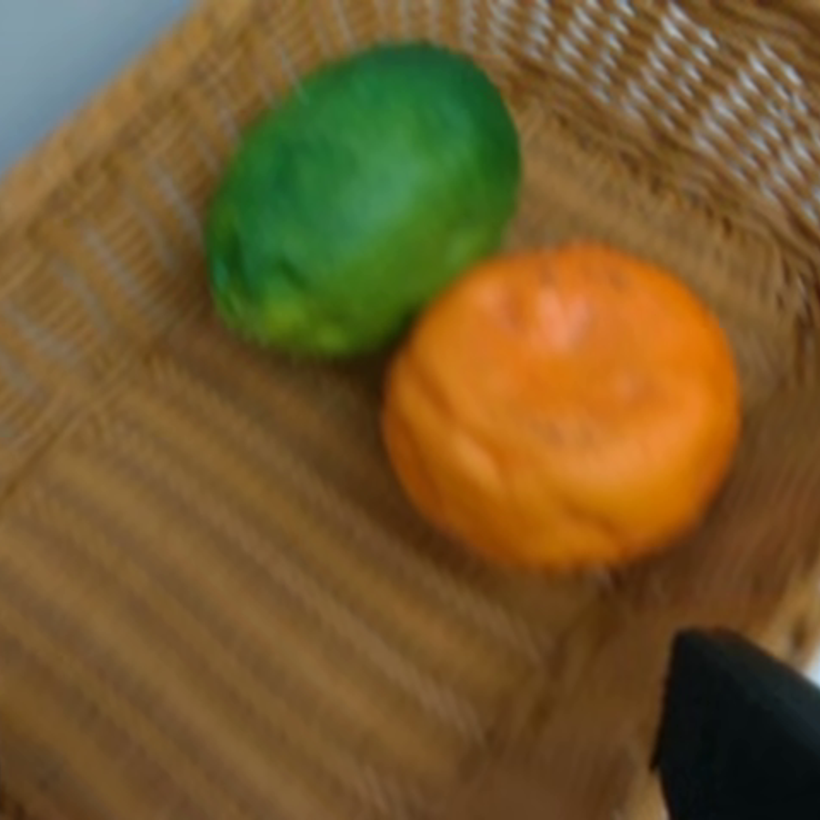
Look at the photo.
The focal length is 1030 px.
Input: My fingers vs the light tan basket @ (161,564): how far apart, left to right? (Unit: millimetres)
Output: left by 34 mm
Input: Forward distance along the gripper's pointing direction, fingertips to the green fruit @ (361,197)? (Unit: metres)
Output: 0.11 m
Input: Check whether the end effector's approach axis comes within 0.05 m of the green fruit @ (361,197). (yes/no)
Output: yes
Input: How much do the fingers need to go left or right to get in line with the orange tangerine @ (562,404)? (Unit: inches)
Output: right by 2 in
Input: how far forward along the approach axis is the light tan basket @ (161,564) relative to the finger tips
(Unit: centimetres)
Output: 11 cm
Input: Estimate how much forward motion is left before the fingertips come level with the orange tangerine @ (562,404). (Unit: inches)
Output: 3 in
